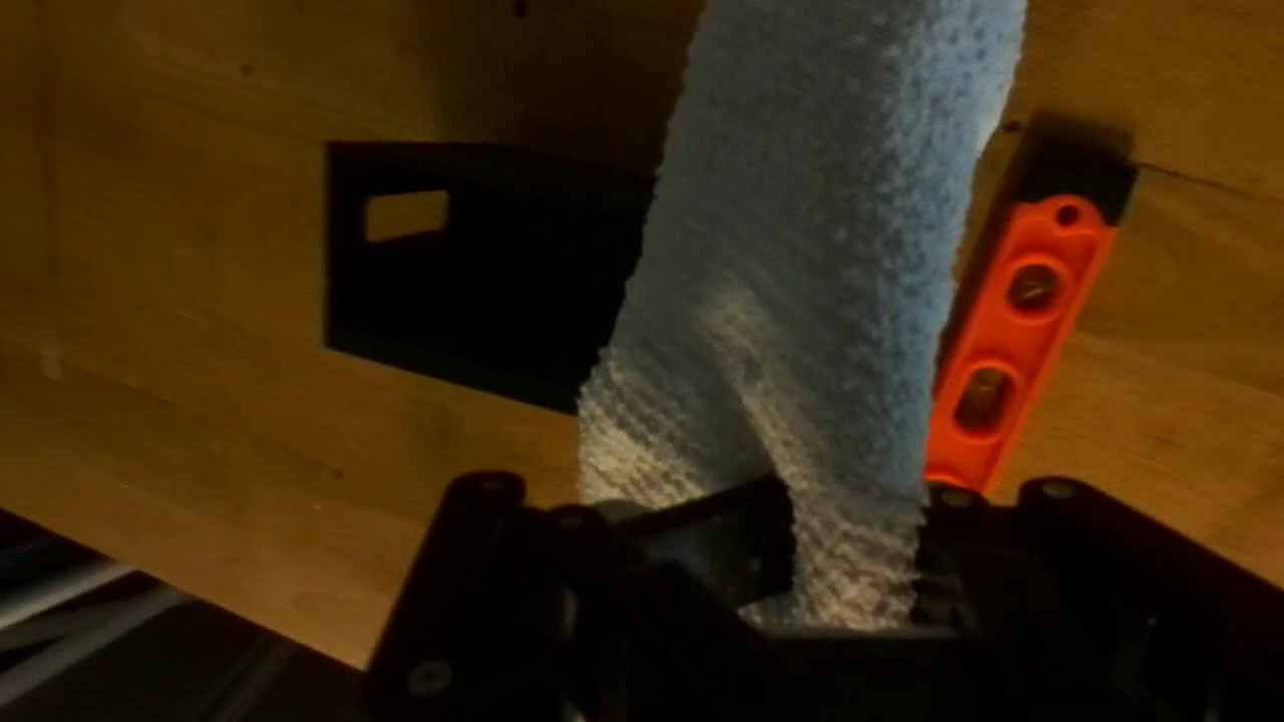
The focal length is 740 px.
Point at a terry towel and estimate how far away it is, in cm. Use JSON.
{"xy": [801, 280], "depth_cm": 13.0}
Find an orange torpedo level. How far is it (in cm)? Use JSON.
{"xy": [1018, 338], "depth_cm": 33.6}
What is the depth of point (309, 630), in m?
0.532
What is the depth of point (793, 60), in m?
0.129
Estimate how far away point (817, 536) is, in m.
0.128
